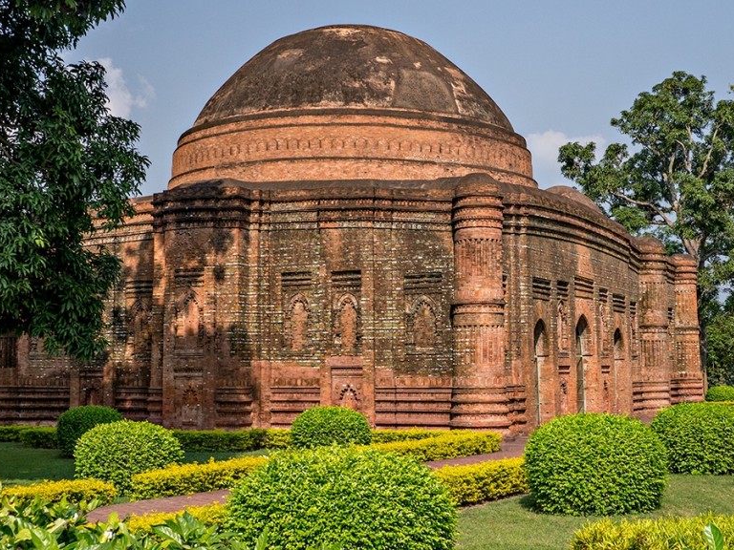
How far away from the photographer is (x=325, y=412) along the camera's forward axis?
1375 centimetres

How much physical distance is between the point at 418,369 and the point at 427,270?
6.07 ft

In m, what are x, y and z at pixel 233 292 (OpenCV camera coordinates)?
(-2.48, 0.33, 16.17)

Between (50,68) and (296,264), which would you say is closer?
(50,68)

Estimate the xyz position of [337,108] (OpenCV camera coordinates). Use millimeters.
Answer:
(-645, -3684, 19255)

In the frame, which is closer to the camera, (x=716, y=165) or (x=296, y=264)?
(x=296, y=264)

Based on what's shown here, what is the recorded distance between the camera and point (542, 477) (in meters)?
9.81

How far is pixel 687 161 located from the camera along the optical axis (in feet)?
108

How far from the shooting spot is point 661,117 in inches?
1312

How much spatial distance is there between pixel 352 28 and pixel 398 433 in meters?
10.9

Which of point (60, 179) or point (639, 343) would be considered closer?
point (60, 179)

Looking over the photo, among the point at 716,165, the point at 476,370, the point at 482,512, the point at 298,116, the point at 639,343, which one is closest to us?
the point at 482,512

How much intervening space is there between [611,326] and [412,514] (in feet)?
52.7

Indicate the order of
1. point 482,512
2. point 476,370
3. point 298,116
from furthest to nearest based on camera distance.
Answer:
point 298,116 → point 476,370 → point 482,512

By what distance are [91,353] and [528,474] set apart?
17.5ft

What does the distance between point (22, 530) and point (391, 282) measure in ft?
43.9

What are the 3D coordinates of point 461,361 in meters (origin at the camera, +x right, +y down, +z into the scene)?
(1.69, 1.55, 15.71)

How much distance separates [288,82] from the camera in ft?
65.8

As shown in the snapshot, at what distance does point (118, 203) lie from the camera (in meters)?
10.4

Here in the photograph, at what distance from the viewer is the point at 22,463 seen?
536 inches

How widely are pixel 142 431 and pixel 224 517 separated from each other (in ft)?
13.7

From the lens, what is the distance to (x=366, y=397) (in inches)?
638

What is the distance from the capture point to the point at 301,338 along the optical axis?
1658 cm
